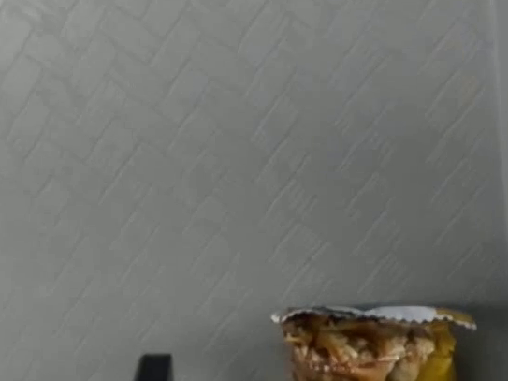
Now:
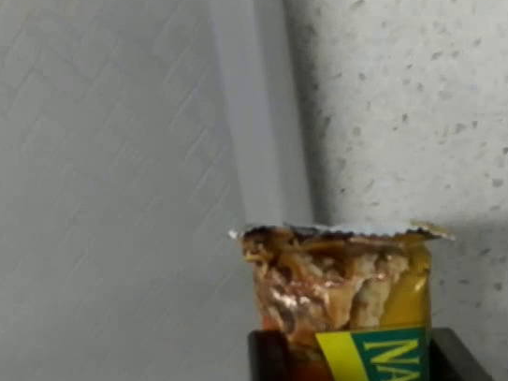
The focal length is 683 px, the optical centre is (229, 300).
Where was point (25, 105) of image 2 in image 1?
[281, 213]
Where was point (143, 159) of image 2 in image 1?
[404, 273]
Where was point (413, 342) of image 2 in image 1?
moved
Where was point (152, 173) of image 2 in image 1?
[413, 288]
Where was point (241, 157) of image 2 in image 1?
out of view
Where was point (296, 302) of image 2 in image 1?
moved
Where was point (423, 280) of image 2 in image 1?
moved
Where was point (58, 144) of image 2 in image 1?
[312, 254]
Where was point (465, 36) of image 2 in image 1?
out of view
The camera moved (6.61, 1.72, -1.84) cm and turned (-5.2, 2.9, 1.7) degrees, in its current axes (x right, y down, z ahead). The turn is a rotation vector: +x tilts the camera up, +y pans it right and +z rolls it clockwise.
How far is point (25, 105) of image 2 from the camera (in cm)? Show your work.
In image 1: (281, 213)
Lens distortion: small
Corrected for the turn = (281, 213) rotated by (5.2, -2.9, -1.7) degrees = (243, 148)
Disparity in x = 243 - 25 = 218 px
Pixels from centre = 243 - 229 = 14 px
Depth = (focal length * move right - pixels from centre * move ahead) / disparity = (683 * 6.61 - 14 * (-1.84)) / 218 = (4514.63 - (-25.76)) / 218 = 4540.39 / 218 = 20.8 cm
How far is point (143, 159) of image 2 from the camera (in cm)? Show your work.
In image 1: (404, 273)
Lens distortion: small
Corrected for the turn = (404, 273) rotated by (5.2, -2.9, -1.7) degrees = (367, 207)
Disparity in x = 367 - 143 = 224 px
Pixels from centre = 367 - 229 = 138 px
Depth = (focal length * move right - pixels from centre * move ahead) / disparity = (683 * 6.61 - 138 * (-1.84)) / 224 = (4514.63 - (-253.92)) / 224 = 4768.55 / 224 = 21.3 cm
